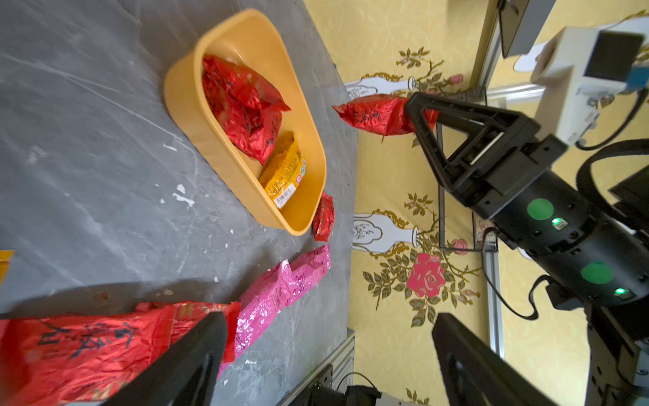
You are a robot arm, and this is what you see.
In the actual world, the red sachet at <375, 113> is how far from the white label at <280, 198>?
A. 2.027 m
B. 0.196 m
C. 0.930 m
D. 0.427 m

B. 0.196 m

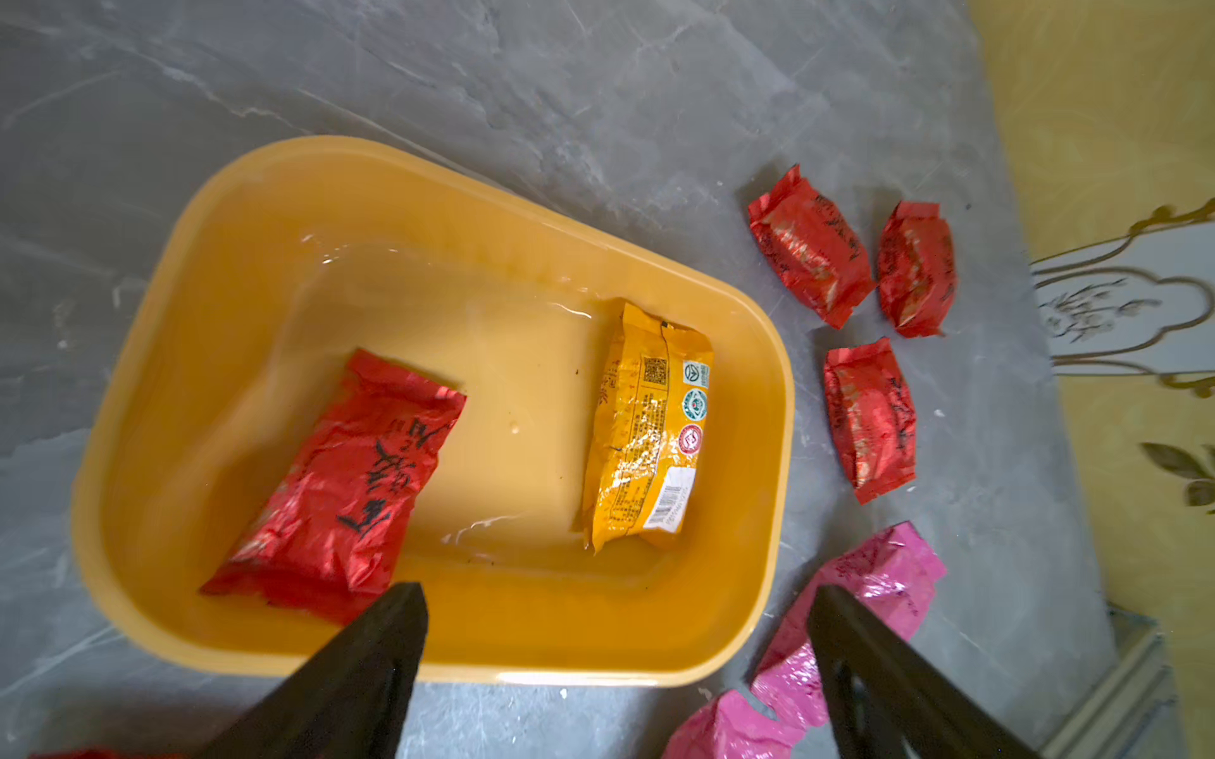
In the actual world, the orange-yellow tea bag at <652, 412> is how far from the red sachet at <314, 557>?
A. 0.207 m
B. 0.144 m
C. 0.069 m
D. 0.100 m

B. 0.144 m

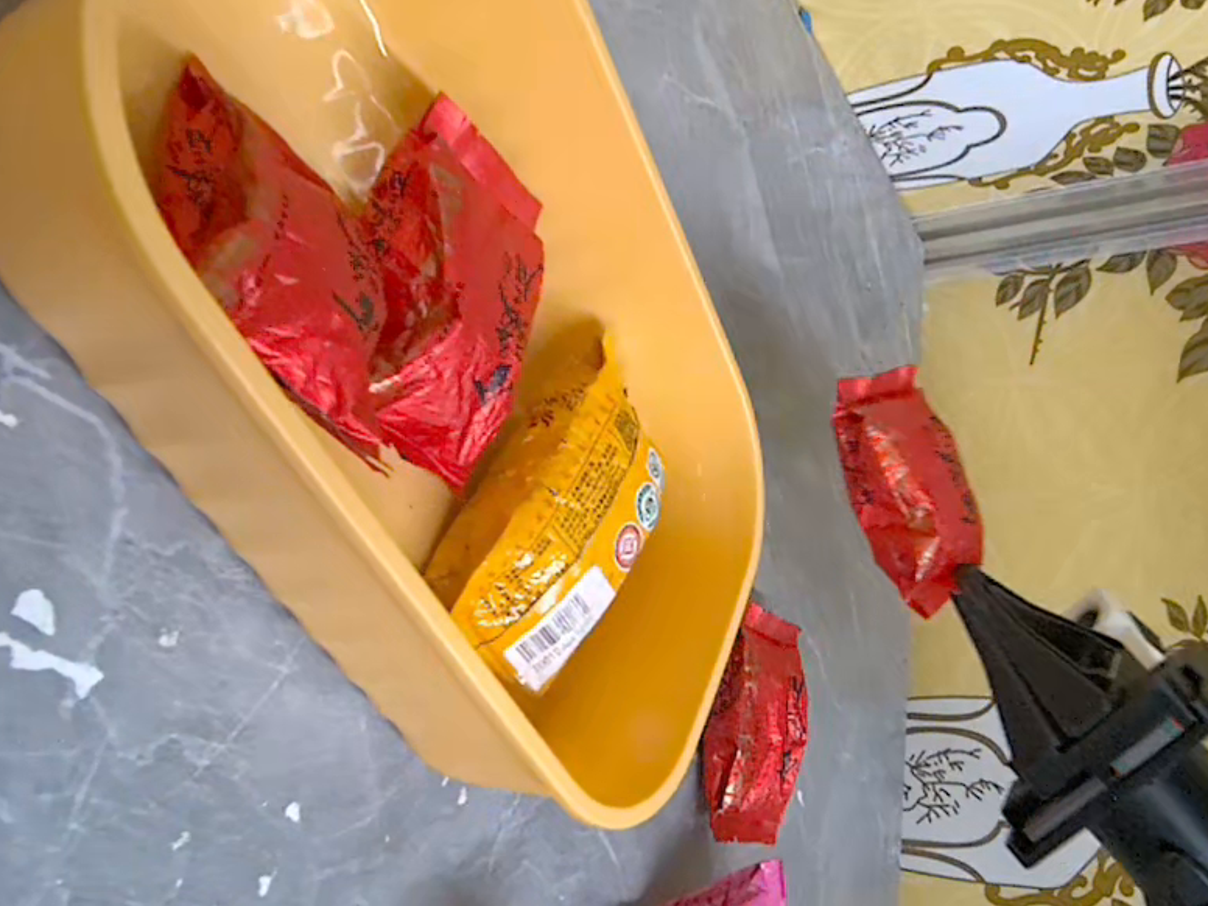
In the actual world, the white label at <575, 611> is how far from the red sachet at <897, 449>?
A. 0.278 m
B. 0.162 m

B. 0.162 m

